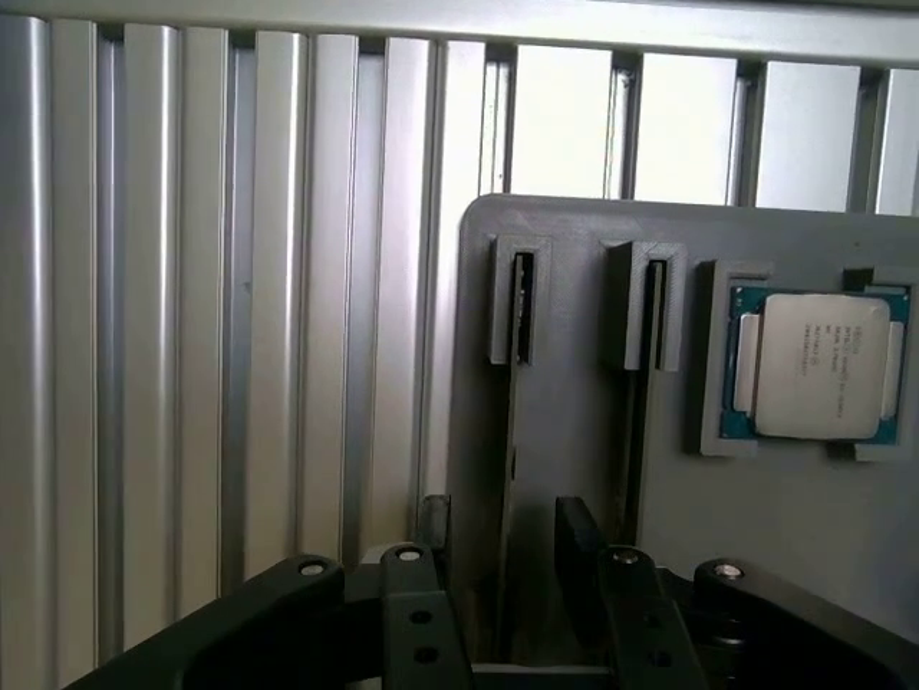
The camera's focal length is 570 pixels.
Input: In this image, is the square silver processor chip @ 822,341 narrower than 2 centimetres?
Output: No.
